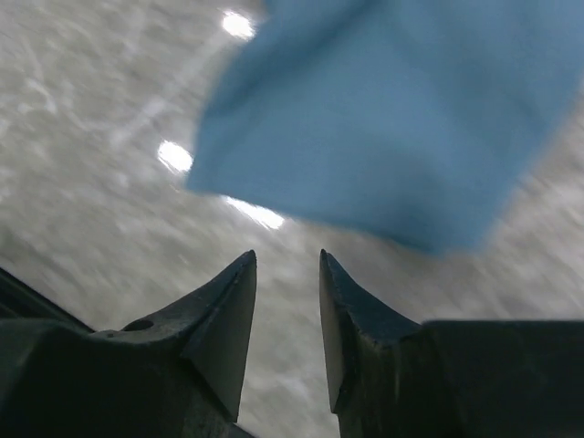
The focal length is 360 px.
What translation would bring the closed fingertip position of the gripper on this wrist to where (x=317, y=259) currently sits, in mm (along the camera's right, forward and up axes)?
(16, 64, -7)

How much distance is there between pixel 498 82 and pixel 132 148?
210mm

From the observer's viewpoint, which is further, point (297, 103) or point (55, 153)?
point (55, 153)

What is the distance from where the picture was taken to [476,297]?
0.204 metres

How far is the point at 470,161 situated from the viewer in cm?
19.3

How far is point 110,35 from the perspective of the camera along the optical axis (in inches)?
8.22

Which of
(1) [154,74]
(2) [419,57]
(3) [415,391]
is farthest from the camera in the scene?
(1) [154,74]

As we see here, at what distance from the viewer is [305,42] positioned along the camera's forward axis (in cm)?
19.5

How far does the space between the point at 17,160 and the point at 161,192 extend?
0.101m

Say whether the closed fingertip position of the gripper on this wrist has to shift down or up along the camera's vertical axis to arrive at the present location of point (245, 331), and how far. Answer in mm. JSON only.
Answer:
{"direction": "down", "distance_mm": 21}

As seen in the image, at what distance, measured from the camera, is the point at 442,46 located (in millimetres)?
186

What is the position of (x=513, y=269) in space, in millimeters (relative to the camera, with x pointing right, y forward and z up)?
(120, 199, -29)

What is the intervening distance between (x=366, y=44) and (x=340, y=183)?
0.076m

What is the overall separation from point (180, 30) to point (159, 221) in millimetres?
113

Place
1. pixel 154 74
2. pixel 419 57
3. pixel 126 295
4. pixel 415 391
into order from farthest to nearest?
1. pixel 126 295
2. pixel 154 74
3. pixel 419 57
4. pixel 415 391

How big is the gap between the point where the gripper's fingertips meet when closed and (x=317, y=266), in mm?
68

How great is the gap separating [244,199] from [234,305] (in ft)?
0.378

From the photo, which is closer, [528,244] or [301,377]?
[528,244]

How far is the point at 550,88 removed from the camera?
182mm

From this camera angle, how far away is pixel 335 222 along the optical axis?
0.684 ft

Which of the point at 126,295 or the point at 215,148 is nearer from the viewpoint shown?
the point at 215,148

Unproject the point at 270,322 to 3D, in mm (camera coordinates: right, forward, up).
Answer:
(-18, 224, -66)

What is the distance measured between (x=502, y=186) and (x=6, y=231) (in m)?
0.313

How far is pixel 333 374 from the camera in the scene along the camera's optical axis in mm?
95

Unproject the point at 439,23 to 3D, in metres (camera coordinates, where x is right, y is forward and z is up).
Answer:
(0.073, 0.184, 0.101)

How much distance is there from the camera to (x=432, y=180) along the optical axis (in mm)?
197

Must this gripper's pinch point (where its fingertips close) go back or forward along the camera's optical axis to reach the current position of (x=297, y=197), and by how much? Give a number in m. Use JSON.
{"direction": "forward", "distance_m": 0.060}
